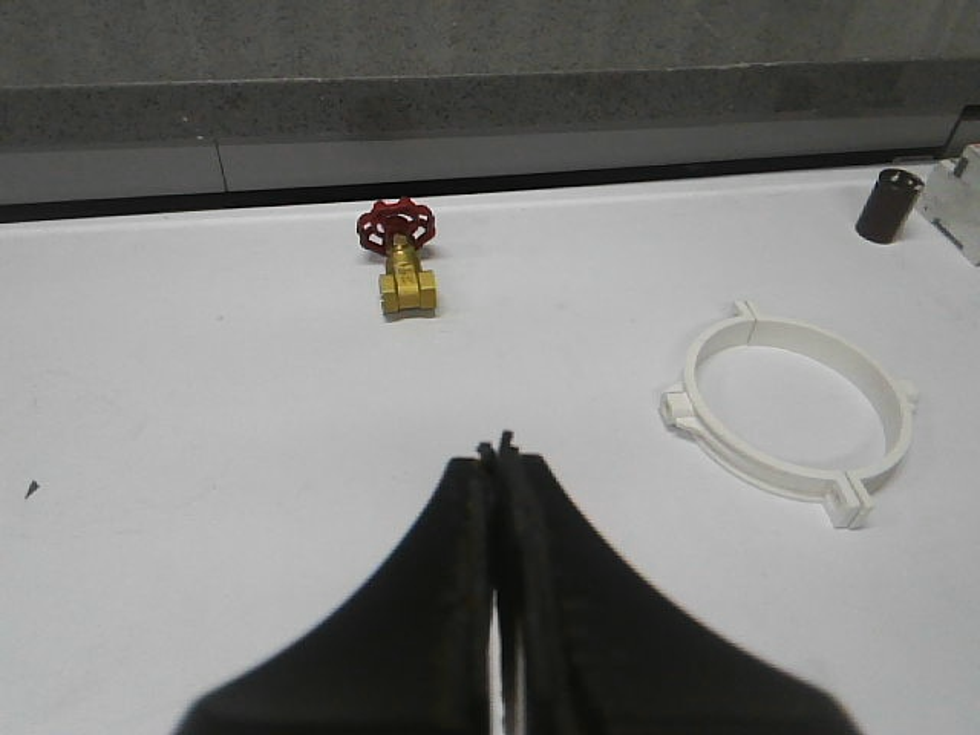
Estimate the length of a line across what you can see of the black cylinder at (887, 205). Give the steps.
Actual span ≈ 2.9 cm
Endpoints: (869, 196), (907, 215)
Apparent span = √((907 − 869)² + (215 − 196)²) = 42 px
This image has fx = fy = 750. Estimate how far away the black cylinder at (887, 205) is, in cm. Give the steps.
Depth = focal length × actual span ÷ apparent span = 750 × 2.9 ÷ 42 = 51.8 cm
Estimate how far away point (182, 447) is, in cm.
39.4
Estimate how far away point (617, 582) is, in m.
0.08
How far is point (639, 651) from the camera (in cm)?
6.5
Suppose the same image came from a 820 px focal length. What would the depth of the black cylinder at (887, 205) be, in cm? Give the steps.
Depth = focal length × actual span ÷ apparent span = 820 × 2.9 ÷ 42 = 56.6 cm
